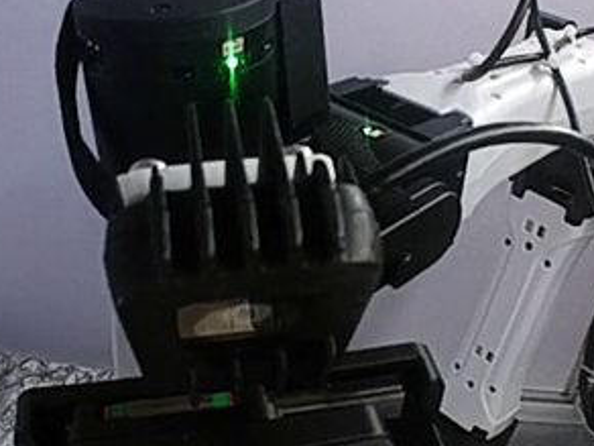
<question>Not the pixel distance, the real one: how far is point (277,355) from point (200,280)?
A) 2.4 cm B) 4.4 cm</question>
<answer>B) 4.4 cm</answer>
<question>Work out how far point (137,198) is from point (450,102).
A) 35.7 cm B) 9.8 cm C) 23.1 cm D) 15.0 cm</question>
<answer>C) 23.1 cm</answer>
<question>Find the depth of point (483,436).
A) 50.3 cm B) 96.4 cm C) 26.2 cm</question>
<answer>A) 50.3 cm</answer>
<question>Which is the more distant of point (188,434) and point (137,198)?
A) point (137,198) B) point (188,434)</question>
<answer>B) point (188,434)</answer>
<question>Give me the depth of point (200,280).
A) 8.3 cm B) 15.5 cm</question>
<answer>A) 8.3 cm</answer>
<question>Which is farther out, point (277,355) or point (450,102)?
A) point (277,355) B) point (450,102)</question>
<answer>B) point (450,102)</answer>
<question>Camera-to-point (381,324) range?
A) 45.1 cm B) 76.3 cm</question>
<answer>B) 76.3 cm</answer>
